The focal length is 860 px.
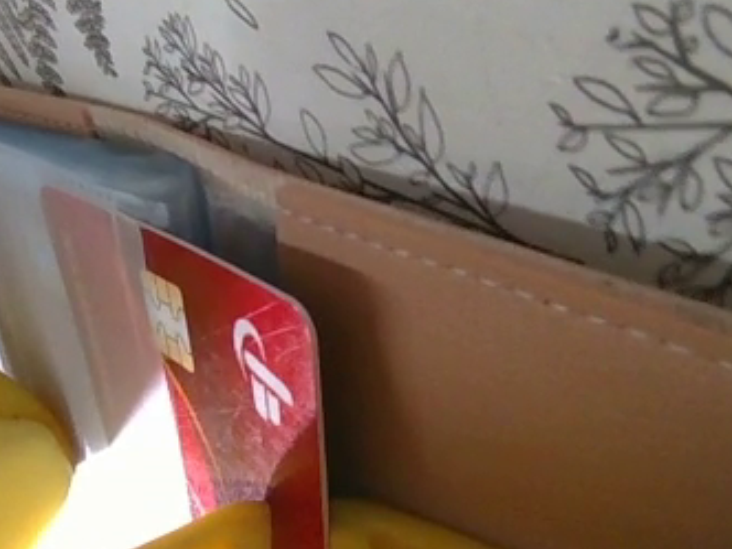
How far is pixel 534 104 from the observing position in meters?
0.07

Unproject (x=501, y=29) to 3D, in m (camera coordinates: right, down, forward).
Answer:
(0.010, -0.019, 0.066)

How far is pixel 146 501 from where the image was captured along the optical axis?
12.8cm

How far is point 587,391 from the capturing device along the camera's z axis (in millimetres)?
68

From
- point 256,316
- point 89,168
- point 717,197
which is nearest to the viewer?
point 717,197

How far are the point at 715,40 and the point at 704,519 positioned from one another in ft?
0.11

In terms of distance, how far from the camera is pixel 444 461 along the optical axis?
0.08 metres

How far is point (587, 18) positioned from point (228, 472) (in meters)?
0.07

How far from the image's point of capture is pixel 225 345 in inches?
3.57

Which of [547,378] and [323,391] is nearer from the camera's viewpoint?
[547,378]

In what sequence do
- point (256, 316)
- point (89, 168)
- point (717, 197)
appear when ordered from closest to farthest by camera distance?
point (717, 197)
point (256, 316)
point (89, 168)

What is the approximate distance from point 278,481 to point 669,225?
49mm

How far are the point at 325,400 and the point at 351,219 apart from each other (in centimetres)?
2.1

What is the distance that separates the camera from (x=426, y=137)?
0.250 feet

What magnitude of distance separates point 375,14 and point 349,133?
1.3 cm

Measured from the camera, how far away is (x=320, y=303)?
8.5cm

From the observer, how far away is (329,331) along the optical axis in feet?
0.28

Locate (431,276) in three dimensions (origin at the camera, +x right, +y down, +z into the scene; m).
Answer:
(0.005, 0.000, 0.075)

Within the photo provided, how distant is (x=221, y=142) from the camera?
0.10 metres

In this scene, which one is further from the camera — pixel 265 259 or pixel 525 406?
pixel 265 259

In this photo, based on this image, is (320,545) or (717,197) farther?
(320,545)

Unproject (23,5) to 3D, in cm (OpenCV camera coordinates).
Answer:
(-5.0, -3.9, 11.8)
